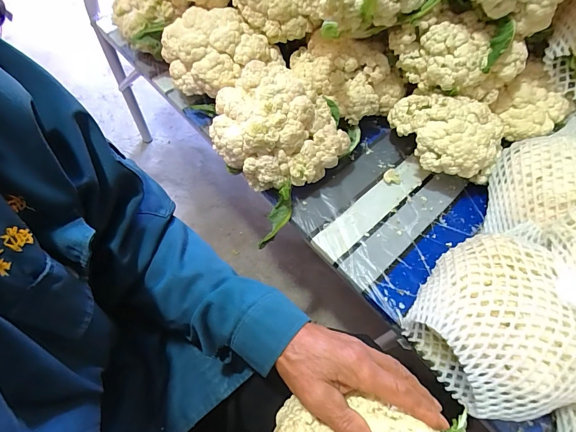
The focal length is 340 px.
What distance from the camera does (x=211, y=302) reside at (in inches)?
12.12

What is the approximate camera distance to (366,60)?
1.713ft

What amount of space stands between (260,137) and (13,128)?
10.99 inches

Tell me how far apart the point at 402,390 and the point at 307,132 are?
344mm

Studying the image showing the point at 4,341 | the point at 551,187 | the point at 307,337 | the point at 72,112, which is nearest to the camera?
the point at 4,341

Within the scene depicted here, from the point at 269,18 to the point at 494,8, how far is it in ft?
1.05

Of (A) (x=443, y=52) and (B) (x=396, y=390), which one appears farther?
(A) (x=443, y=52)

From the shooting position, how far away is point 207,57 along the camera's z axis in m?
0.53

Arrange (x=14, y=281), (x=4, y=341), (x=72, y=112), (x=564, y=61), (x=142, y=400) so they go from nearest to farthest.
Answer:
(x=4, y=341)
(x=14, y=281)
(x=72, y=112)
(x=142, y=400)
(x=564, y=61)

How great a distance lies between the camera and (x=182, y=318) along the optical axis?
323 millimetres

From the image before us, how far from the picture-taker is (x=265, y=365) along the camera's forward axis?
302 mm

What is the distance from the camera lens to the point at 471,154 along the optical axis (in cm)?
47.8

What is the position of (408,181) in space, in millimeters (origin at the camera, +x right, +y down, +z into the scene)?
(202, -58, 564)

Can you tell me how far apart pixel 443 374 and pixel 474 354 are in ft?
0.26

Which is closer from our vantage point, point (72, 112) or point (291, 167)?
point (72, 112)

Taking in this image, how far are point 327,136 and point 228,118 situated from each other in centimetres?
14.9

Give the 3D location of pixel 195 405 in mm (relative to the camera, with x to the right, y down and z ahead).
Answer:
(-98, 201, 357)

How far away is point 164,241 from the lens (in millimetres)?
330

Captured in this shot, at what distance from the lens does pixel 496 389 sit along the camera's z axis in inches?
13.33

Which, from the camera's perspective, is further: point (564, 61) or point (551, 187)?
point (564, 61)

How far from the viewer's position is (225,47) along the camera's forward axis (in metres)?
0.53

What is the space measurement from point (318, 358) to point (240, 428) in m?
0.18

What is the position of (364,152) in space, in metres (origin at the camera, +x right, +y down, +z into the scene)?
(0.134, -0.112, 0.590)
